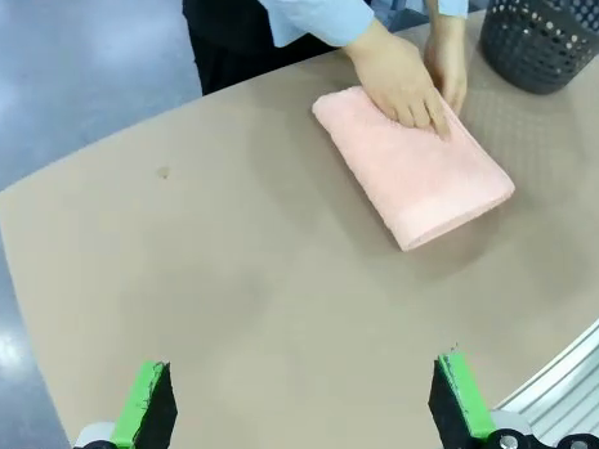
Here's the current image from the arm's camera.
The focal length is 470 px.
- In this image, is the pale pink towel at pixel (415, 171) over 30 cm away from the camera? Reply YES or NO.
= YES.
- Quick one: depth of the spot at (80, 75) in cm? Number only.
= 177.9
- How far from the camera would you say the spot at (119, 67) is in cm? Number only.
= 180.3
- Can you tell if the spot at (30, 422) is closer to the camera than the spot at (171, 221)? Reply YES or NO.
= NO.
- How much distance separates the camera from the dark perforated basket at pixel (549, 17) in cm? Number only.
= 59.2
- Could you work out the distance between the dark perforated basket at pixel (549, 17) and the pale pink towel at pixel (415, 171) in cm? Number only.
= 33.7
